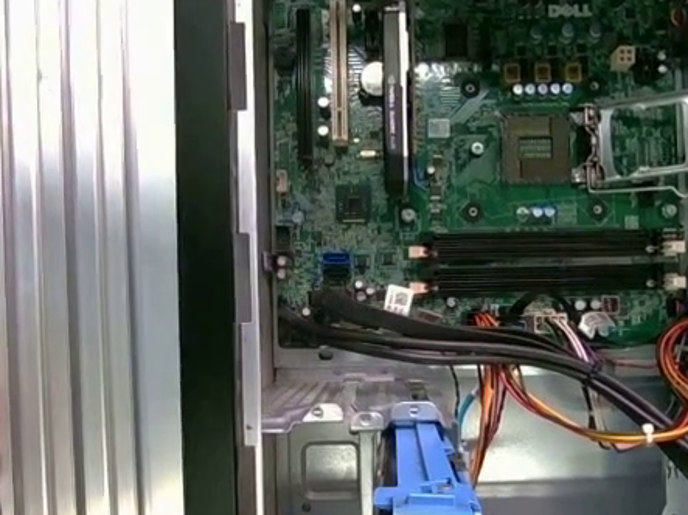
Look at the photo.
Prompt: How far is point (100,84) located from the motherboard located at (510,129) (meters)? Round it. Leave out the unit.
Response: 0.26

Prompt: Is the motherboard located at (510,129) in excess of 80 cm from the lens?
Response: Nope

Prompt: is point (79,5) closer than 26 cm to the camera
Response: Nope

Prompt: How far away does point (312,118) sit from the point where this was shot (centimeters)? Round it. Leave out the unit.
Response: 37

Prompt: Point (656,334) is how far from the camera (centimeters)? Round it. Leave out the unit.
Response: 35

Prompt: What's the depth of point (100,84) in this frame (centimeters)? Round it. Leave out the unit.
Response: 41

